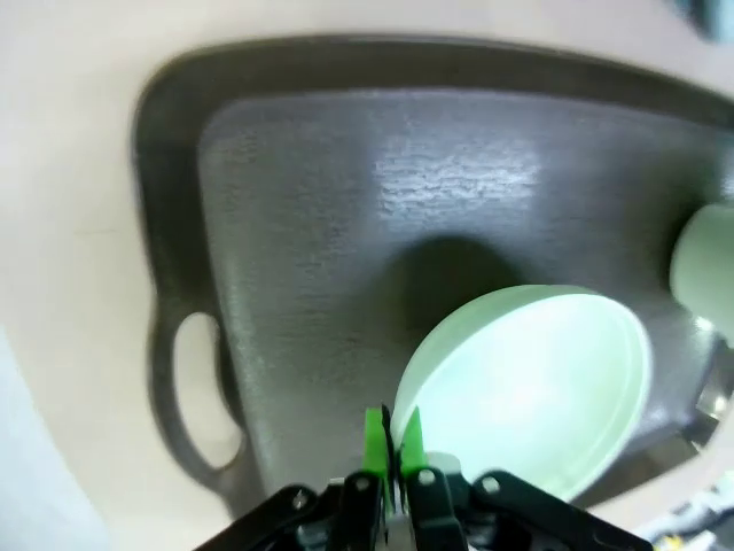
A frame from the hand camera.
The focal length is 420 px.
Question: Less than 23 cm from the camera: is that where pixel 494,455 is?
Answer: yes

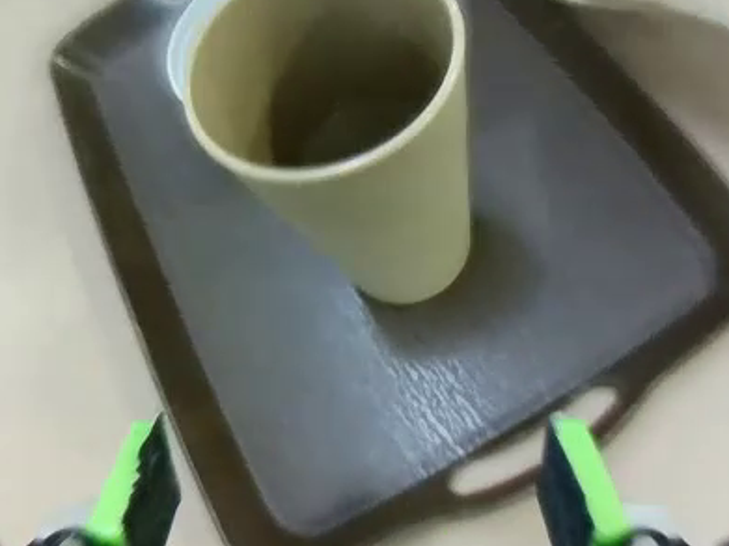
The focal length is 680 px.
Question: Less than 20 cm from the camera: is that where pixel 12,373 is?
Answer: no

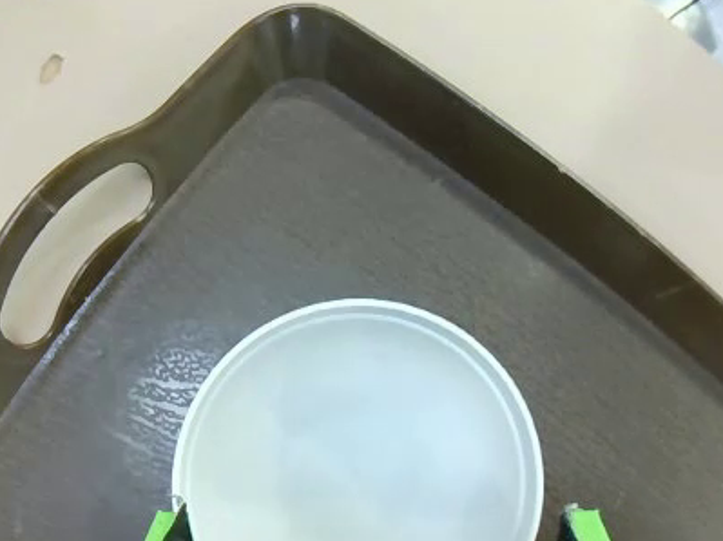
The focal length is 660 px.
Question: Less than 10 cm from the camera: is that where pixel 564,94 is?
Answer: no

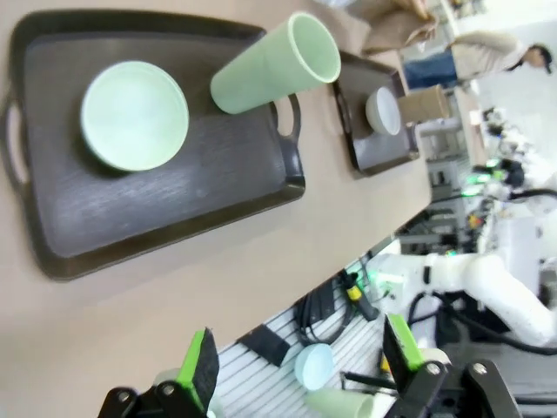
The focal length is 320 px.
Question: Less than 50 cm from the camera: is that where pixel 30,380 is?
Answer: yes

